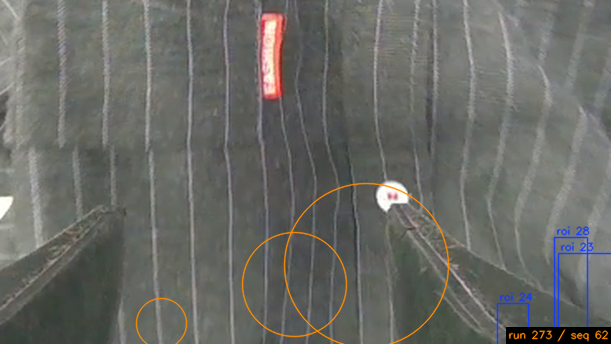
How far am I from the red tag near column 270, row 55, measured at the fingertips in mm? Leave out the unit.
67
